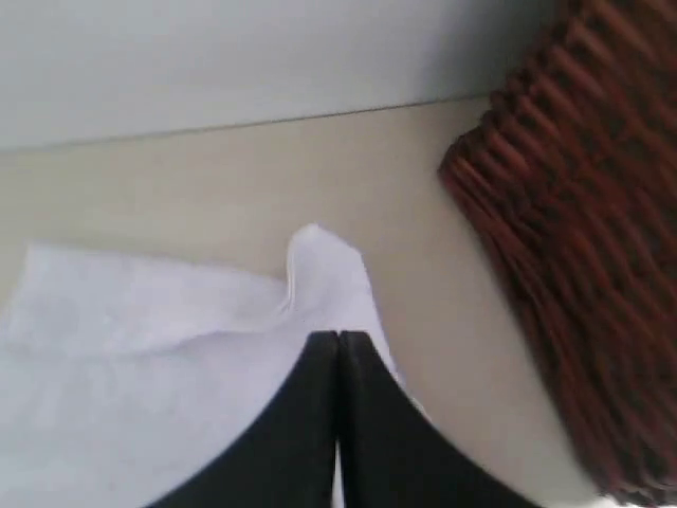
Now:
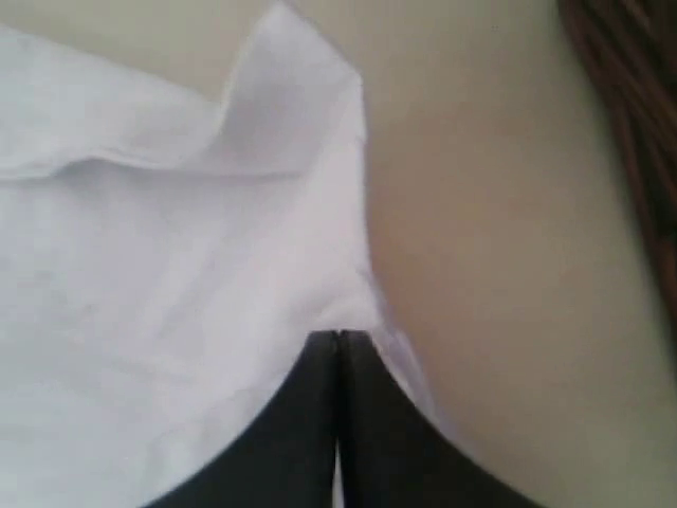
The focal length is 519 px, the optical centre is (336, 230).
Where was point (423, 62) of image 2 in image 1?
[353, 212]
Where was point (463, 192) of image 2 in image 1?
[396, 292]
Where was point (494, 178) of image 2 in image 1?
[411, 280]
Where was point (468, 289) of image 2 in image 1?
[413, 354]
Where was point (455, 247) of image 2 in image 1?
[400, 329]
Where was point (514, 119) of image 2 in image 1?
[413, 239]
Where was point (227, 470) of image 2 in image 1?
on the gripper
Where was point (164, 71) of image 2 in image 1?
[191, 250]
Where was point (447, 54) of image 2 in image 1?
[366, 204]
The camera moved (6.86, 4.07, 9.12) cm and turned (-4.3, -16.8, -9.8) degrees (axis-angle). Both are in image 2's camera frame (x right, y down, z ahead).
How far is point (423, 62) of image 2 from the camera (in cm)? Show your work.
Match in image 1: (353, 212)
Lens distortion: small
Without the rotation = (353, 212) rotated by (4.3, 16.8, 9.8) degrees = (518, 188)
Parallax in y = 188 - 62 = 126 px
Pixels from centre = 188 - 230 = -42 px
Depth = (focal length * move down - pixels from centre * move ahead) / parallax = (519 * 4.07 - (-42) * 9.12) / 126 = (2112.33 - (-383.04)) / 126 = 2495.37 / 126 = 19.8 cm
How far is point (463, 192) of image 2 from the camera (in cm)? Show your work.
Match in image 1: (396, 292)
Lens distortion: small
Without the rotation = (396, 292) rotated by (4.3, 16.8, 9.8) degrees = (549, 280)
Parallax in y = 280 - 192 = 88 px
Pixels from centre = 280 - 230 = 50 px
Depth = (focal length * move down - pixels from centre * move ahead) / parallax = (519 * 4.07 - 50 * 9.12) / 88 = (2112.33 - 456) / 88 = 1656.33 / 88 = 18.8 cm
